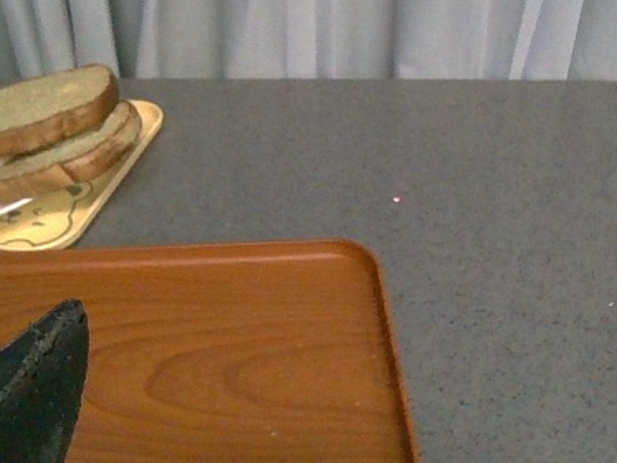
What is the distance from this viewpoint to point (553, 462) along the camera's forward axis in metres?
0.35

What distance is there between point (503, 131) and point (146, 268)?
0.35 meters

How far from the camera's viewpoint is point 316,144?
595 millimetres

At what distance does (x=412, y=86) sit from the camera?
68.7 centimetres

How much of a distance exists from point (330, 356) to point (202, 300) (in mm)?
96

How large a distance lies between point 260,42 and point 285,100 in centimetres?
6.7

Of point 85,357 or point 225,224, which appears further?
point 225,224

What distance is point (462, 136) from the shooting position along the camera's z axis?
1.986 ft

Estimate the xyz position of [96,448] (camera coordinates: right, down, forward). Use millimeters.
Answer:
(-112, 114, 358)

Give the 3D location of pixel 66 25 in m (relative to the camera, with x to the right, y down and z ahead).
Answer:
(-0.258, -0.219, 0.683)

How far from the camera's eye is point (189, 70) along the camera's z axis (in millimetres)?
715

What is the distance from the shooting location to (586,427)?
14.41 inches

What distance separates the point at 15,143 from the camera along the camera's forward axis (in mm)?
472

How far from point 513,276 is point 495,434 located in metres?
0.13

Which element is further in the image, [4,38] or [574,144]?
[4,38]

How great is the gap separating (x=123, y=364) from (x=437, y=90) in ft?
1.43

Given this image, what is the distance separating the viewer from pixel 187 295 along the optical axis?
446 mm

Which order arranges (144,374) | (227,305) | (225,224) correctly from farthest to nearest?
1. (225,224)
2. (227,305)
3. (144,374)

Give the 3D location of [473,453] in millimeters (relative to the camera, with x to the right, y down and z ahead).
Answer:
(86, 115, 354)

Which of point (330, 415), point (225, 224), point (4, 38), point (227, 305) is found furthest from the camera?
point (4, 38)

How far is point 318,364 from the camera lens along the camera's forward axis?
397 mm

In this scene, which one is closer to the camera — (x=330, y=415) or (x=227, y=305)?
(x=330, y=415)

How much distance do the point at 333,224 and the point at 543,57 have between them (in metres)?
0.32
